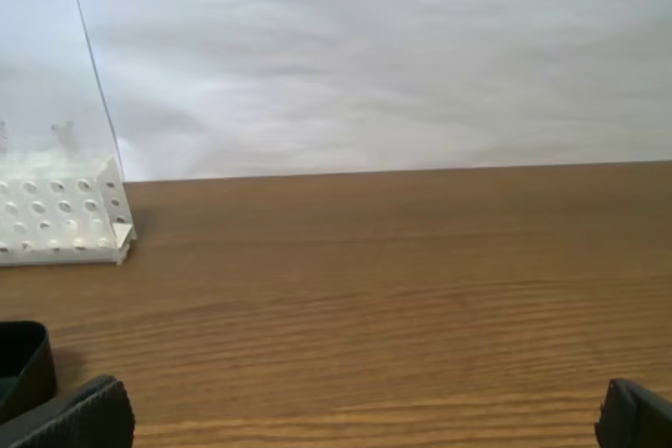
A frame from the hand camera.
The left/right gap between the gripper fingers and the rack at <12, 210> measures 321 millimetres left.
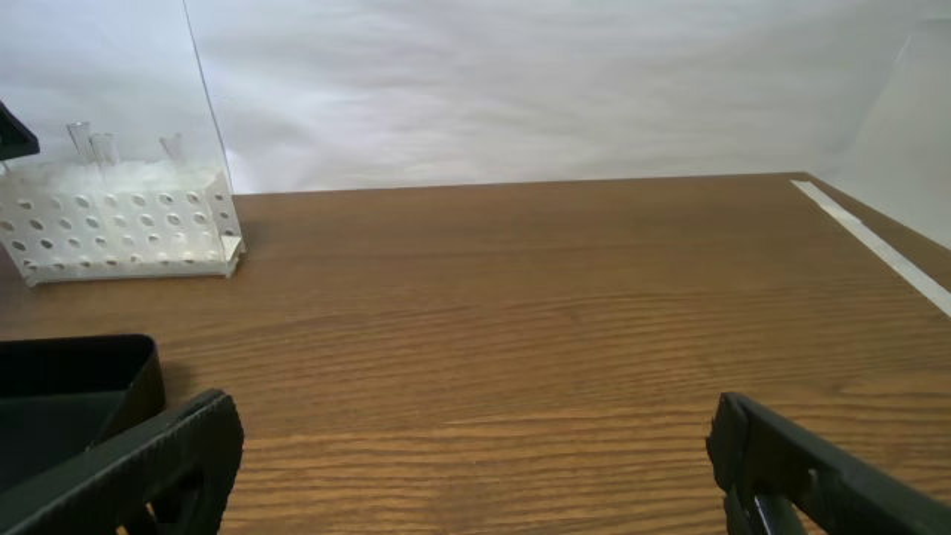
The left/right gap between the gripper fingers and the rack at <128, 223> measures 315 millimetres left.
